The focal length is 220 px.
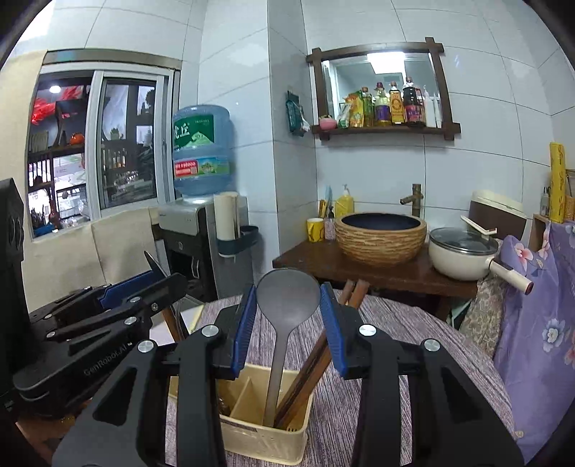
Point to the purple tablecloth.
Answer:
[524,341]

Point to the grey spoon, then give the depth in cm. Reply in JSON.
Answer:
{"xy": [287, 298], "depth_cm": 11.7}

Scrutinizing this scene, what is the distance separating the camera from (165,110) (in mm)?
866

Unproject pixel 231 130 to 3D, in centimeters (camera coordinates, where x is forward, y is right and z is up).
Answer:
(89.6, -24.9, 45.5)

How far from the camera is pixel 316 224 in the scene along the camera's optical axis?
3.523 feet

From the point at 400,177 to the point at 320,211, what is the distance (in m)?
0.462

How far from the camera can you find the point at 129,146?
0.807 m

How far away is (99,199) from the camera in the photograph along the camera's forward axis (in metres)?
0.681

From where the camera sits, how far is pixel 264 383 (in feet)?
0.643

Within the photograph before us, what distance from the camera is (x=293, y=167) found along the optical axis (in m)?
0.978

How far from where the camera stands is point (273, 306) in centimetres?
11.4

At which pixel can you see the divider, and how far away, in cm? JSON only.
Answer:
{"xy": [248, 397], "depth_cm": 19.2}

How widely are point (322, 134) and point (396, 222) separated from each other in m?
0.582

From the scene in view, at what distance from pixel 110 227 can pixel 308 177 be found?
98.2cm

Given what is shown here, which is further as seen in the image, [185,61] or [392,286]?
[185,61]

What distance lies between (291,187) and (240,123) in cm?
37.6

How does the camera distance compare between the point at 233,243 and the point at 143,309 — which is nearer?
the point at 143,309

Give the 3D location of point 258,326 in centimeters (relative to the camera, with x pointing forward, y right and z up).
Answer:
(47.9, -6.7, -21.7)

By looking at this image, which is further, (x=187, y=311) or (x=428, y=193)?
(x=428, y=193)

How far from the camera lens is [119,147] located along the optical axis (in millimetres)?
761
